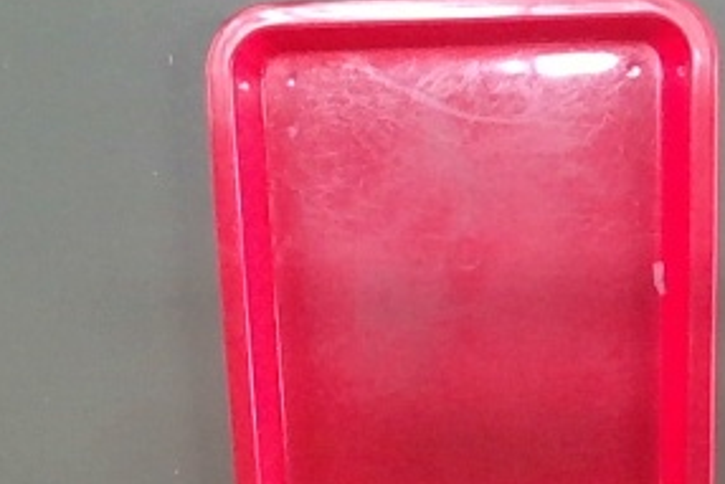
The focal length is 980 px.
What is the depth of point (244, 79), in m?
0.525
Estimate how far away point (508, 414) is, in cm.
56.8
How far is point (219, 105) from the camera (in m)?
0.518
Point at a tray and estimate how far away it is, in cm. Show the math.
Pixel: (472, 295)
Opposite edges: (221, 303), (715, 293)
Size in pixels = sqrt((715 - 221)**2 + (303 - 293)**2) = 494 px
Actual size ~ 27.0 cm
Distance = focal length * actual size / size in pixels = 980 * 27.0 / 494 = 53.6 cm
